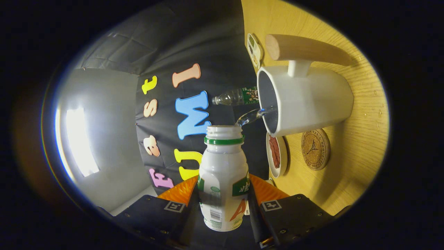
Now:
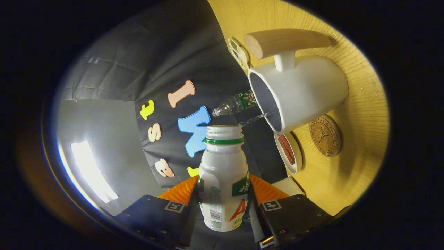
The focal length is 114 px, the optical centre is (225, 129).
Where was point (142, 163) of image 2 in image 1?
[131, 136]
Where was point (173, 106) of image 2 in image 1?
[175, 85]
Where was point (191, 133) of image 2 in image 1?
[186, 115]
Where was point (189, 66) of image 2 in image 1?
[201, 52]
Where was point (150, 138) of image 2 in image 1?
[145, 113]
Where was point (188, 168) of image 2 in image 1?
[175, 149]
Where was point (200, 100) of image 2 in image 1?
[203, 85]
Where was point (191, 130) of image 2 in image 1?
[187, 112]
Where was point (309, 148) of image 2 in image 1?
[297, 157]
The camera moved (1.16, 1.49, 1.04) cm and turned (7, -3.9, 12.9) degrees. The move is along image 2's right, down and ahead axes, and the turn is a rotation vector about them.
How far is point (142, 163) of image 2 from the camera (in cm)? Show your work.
Same point in image 1: (131, 136)
Lens distortion: too large to triangulate
Depth: about 109.5 cm
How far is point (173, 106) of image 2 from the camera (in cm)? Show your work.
Same point in image 1: (175, 85)
Lens distortion: too large to triangulate
Depth: about 85.1 cm
